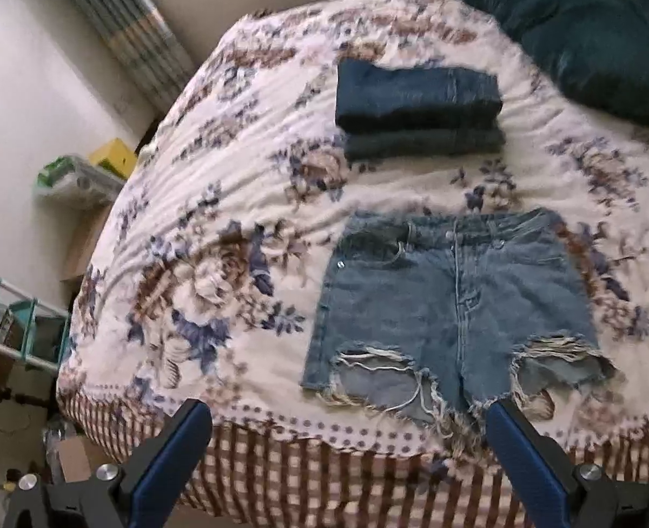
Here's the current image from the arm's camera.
**Give a pixel on a floral bedspread, and its distance along the optical axis in millimeters. If it isn't there, say N/A.**
(216, 239), 625 mm

**the depth at the point at (150, 259)? Roughly is fine.**
about 668 mm

**In three-dimensional space, how far apart are the point at (504, 314) and the point at (293, 164)? Roughly is fine.**
about 486 mm

